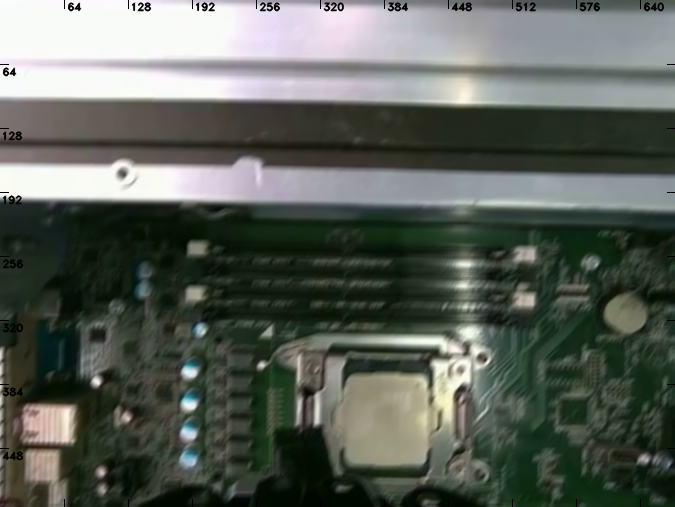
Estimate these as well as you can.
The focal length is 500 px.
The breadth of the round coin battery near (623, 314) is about twenty-two millimetres.
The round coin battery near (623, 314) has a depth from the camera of two hundred thirty-two millimetres.
